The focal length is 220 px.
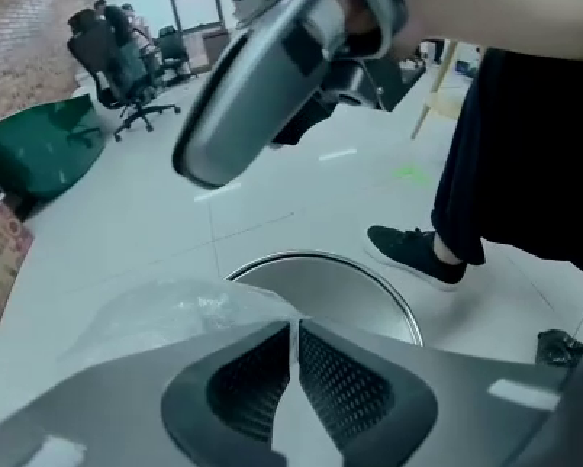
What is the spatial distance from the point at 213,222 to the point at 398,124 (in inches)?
45.86

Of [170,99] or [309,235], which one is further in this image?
[170,99]

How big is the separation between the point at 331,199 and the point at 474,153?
20.42 inches

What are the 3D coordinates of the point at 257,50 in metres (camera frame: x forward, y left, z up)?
(0.069, 0.013, 0.072)

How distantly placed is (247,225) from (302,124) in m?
0.582

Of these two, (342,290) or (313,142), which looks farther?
(313,142)

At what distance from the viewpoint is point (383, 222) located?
26.52 inches

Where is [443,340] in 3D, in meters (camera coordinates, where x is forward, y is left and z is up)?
(0.432, -0.353, -0.256)

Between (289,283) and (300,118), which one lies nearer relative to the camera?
(300,118)

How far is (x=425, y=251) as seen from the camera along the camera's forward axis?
0.485 metres

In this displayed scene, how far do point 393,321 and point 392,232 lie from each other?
1.296 feet

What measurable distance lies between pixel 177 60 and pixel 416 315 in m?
4.793

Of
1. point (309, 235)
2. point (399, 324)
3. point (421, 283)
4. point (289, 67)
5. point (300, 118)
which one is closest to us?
point (289, 67)

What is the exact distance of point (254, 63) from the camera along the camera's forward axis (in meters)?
0.070

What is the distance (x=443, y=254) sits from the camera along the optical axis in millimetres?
452

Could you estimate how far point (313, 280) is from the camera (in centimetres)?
27.4

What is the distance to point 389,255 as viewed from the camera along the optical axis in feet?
1.814

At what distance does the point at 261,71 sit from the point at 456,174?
0.390 meters

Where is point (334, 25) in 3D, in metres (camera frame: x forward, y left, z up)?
(0.075, -0.020, 0.096)

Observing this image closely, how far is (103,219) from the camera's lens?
85.2 centimetres

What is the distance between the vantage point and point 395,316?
0.743 feet

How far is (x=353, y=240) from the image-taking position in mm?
643

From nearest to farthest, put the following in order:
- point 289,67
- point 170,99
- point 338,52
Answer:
point 289,67 < point 338,52 < point 170,99
